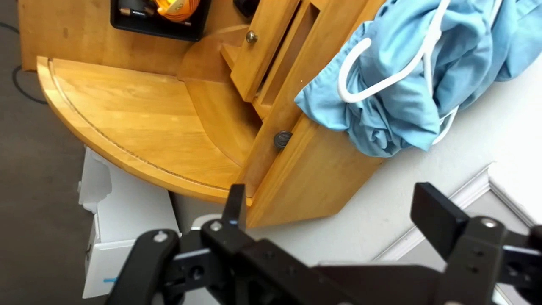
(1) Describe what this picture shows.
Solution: A black gripper is in front of a wooden piece of furniture with a rounded shelf and round knobs, with a black tray on top, a bundle of blue fabric with white loops on the right, and a white box below on the left.
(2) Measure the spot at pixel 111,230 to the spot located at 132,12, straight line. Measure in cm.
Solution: 96.2 cm.
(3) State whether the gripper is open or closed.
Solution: The gripper is open.
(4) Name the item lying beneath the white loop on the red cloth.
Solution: The cloth is blue, not red.
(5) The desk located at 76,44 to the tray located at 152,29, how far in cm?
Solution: 15.1 cm.
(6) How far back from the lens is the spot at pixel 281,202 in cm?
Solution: 52.3 cm.
